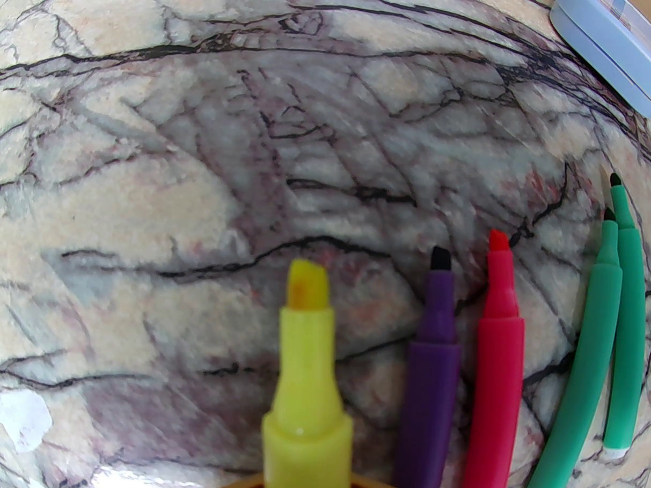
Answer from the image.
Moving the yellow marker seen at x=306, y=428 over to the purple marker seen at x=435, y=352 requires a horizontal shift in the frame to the right.
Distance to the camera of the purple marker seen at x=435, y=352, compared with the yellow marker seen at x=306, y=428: farther.
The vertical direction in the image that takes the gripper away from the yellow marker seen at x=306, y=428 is down.
